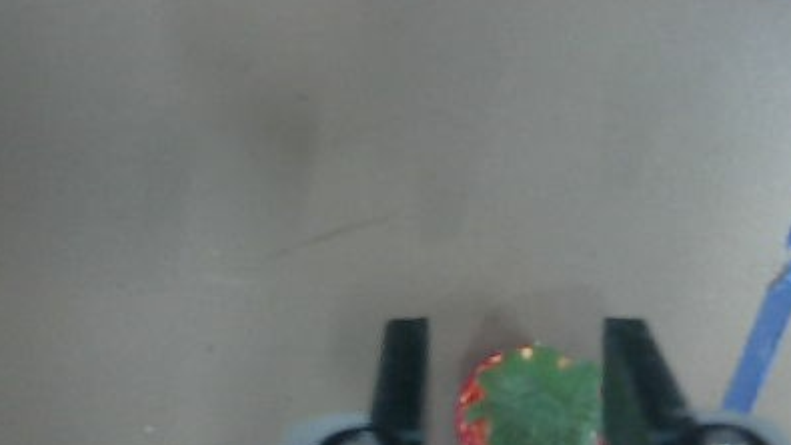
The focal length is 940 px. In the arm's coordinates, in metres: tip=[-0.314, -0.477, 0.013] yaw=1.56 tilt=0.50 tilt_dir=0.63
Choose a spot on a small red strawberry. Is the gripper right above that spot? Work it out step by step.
Small red strawberry: at (527, 417)
Spot straight below the gripper: (483, 301)
Error right in the picture ≈ 0.005 m
Error up in the picture ≈ -0.023 m
Picture right, in the arm's axes = (cos(yaw), sin(yaw)) = (cos(1.56), sin(1.56)) = (0.011, 1.000)
Picture up, in the arm's axes = (-sin(yaw), cos(yaw)) = (-1.000, 0.011)
Move = error right × picture right + error up × picture up = 0.005 × (0.011, 1.000) + (-0.023) × (-1.000, 0.011) = (0.023, 0.005) m
Goal = tip + move = (-0.314, -0.477) + (0.023, 0.005) = (-0.291, -0.472) m
Distance to move = √(0.023² + 0.005²) = 0.024 m
Lined up (within 0.02 m)? 0.024 ≥ 0.02, so no
